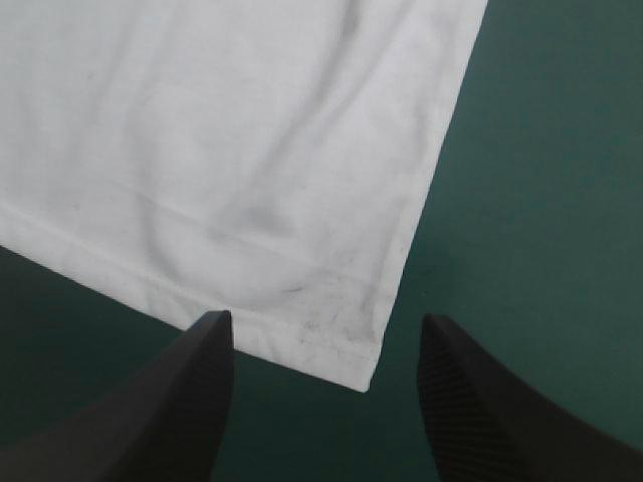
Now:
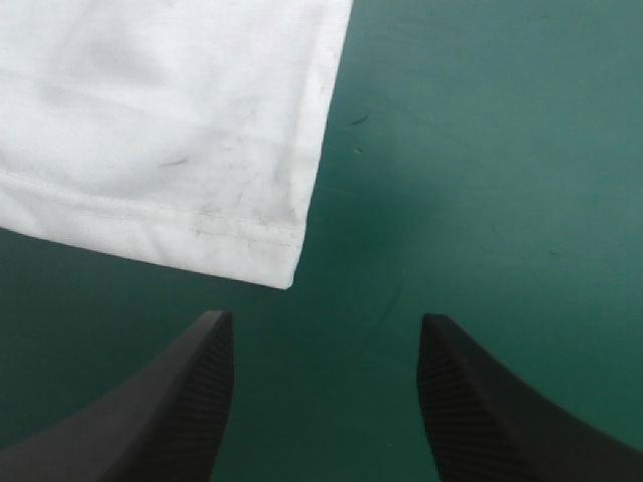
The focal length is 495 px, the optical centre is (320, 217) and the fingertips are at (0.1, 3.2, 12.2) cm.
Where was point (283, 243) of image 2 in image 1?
[364, 356]
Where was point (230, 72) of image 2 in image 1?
[339, 233]
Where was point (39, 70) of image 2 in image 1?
[212, 220]
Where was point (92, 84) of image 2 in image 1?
[245, 233]
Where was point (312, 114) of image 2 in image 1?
[393, 266]
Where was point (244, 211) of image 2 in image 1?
[337, 329]
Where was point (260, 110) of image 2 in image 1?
[356, 260]
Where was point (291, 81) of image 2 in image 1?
[380, 242]
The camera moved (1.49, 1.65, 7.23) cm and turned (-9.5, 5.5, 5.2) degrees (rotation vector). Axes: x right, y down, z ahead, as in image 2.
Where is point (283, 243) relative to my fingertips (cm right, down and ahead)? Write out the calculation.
Same point in image 1: (364, 356)
Lens distortion: small
With the camera's turn undone = (364, 356) rotated by (9.5, -5.5, -5.2) degrees = (324, 268)
Disparity in x = 324 - 283 = 41 px
Pixels from centre = 324 - 320 = 4 px
Depth = (focal length · move right - pixels from centre · move ahead) / disparity = (495 · 1.49 - 4 · 7.23) / 41 = (737.55 - 28.92) / 41 = 708.63 / 41 = 17.3 cm
Right of the camera = (x - centre x) · depth / focal length = (283 - 320) · 17.3 / 495 = -1.3 cm
Down from the camera = (y - centre y) · depth / focal length = (243 - 217) · 17.3 / 495 = 0.9 cm
Offset = (right, down, depth) - fingertips = (-1.3, 0.9, 17.3) - (0.1, 3.2, 12.2) = (-1.4, -2.3, 5.1) cm
Between the fingers? no
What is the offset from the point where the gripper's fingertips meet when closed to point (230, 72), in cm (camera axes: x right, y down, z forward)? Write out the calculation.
Same point in image 1: (339, 233)
Lens distortion: small
With the camera's turn undone = (339, 233) rotated by (9.5, -5.5, -5.2) degrees = (289, 151)
Disparity in y = 151 - 72 = 79 px
Pixels from centre = 151 - 217 = -66 px
Depth = (focal length · move down - pixels from centre · move ahead) / disparity = (495 · 1.65 - (-66) · 7.23) / 79 = (816.75 - (-477.18)) / 79 = 1293.93 / 79 = 16.4 cm
Right of the camera = (x - centre x) · depth / focal length = (230 - 320) · 16.4 / 495 = -3.0 cm
Down from the camera = (y - centre y) · depth / focal length = (72 - 217) · 16.4 / 495 = -4.8 cm
Offset = (right, down, depth) - fingertips = (-3.0, -4.8, 16.4) - (0.1, 3.2, 12.2) = (-3.1, -8.0, 4.2) cm
Between the fingers? no
